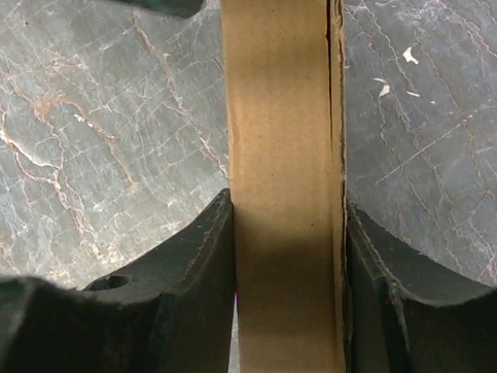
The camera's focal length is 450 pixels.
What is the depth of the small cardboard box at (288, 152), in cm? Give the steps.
Physical span ≈ 3.3 cm
Endpoints: (229, 152), (343, 152)
Span in pixels = 343 - 229 = 114 px
Distance = focal length * physical span / span in pixels = 450 * 3.3 / 114 = 13.0 cm
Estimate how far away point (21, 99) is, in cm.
25.1
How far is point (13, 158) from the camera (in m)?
0.253
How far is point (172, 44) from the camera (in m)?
0.255
